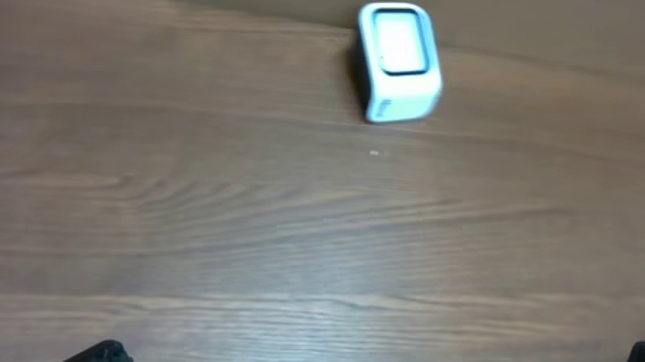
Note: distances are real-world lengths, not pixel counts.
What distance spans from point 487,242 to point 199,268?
12.89 inches

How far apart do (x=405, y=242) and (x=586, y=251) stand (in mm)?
251

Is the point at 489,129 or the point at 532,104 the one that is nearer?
the point at 489,129

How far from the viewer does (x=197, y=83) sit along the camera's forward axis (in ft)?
1.863

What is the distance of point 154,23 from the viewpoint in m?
0.595

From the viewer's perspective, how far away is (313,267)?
1.611 ft

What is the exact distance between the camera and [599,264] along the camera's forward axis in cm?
56.6

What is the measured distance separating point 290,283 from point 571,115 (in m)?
0.500

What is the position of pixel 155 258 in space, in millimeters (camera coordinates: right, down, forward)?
(-158, 75, 464)

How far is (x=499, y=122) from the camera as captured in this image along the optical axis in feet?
2.103

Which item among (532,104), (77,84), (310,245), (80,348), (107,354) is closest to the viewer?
(107,354)

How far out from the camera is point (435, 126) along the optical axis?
61.4 centimetres

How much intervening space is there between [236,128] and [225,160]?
0.144 feet

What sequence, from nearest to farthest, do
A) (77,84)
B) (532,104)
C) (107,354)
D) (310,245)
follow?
(107,354) < (310,245) < (77,84) < (532,104)

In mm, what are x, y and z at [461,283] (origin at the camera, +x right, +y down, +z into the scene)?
(158, 116, 516)

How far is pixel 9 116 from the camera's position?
50.3 centimetres

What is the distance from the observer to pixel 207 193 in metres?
0.507

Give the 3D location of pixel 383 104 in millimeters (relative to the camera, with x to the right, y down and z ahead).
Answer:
(73, -90, 561)

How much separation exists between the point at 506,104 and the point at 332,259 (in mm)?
358

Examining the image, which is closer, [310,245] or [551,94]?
[310,245]

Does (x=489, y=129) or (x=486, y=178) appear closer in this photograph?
(x=486, y=178)

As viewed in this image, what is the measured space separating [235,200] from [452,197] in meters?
0.258

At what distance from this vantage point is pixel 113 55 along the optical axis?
1.843ft
